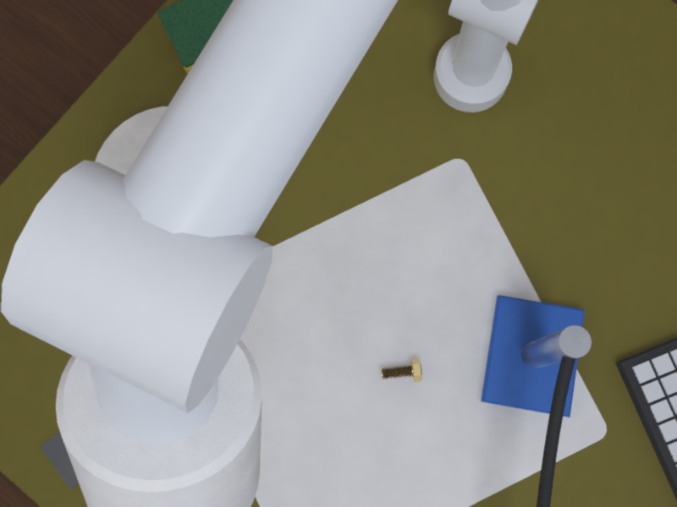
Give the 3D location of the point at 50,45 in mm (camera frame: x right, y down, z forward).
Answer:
(-579, -419, 1961)

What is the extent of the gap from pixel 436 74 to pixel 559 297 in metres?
0.243

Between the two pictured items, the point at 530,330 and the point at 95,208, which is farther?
the point at 530,330

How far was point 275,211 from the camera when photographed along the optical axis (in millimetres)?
947

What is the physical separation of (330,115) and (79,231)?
2.320ft

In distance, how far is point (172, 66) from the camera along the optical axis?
97.3cm

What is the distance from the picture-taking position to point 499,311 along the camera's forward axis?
2.990 ft

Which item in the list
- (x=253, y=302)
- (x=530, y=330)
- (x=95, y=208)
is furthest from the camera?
(x=530, y=330)

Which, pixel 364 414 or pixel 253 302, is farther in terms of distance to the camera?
pixel 364 414

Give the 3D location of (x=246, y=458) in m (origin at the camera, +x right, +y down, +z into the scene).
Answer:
(-0.034, 0.075, 0.357)

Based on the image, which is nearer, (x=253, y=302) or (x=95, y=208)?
(x=95, y=208)

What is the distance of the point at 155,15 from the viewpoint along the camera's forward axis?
3.222 feet

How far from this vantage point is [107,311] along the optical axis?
0.268m

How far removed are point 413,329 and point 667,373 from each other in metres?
0.237

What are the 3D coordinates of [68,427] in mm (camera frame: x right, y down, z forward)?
(-94, 61, 341)

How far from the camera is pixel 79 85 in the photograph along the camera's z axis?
1.946 metres

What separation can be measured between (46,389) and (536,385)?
1.507ft

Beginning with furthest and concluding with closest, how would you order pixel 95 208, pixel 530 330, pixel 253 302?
pixel 530 330 > pixel 253 302 > pixel 95 208

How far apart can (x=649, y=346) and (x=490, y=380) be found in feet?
0.513

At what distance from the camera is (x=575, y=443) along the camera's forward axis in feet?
2.969

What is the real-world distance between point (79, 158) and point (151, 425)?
67.9 cm

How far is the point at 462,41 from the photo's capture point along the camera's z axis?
2.798ft

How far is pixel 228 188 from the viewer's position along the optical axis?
277 mm
